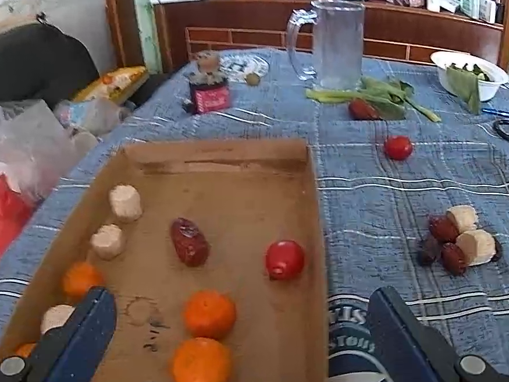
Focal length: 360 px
### After rotating this photo by 360 degrees, is the red tomato at pixel (285, 258) to the right or left of the dark red date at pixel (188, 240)?
right

### Because of the white bowl at pixel (443, 58), which side of the frame is the risky lane, right or left?
right

